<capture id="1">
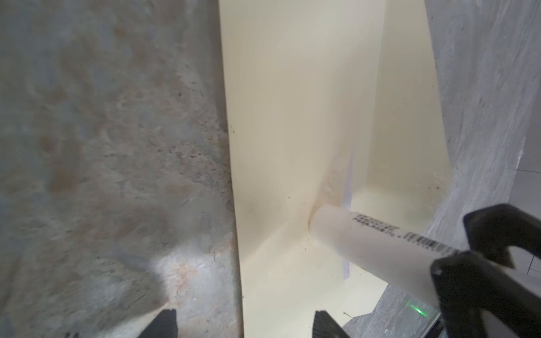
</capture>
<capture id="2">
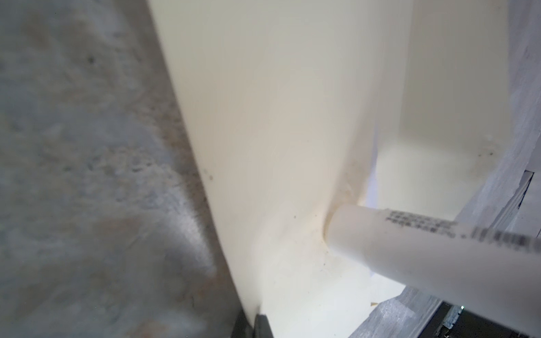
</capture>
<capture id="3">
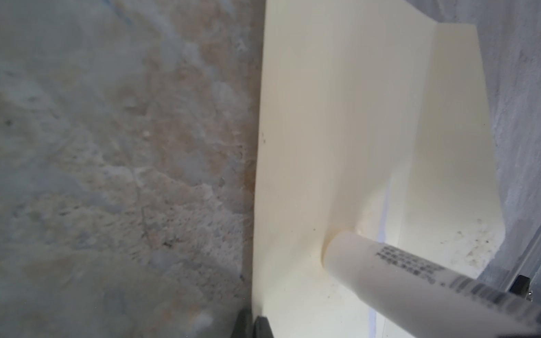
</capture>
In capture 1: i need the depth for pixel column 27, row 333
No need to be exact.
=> approx. 7 cm
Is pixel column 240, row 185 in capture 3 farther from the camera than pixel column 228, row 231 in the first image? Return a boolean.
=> false
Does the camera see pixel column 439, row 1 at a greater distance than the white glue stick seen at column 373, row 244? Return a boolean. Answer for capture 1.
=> true
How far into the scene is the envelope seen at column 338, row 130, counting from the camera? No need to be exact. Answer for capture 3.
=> approx. 10 cm
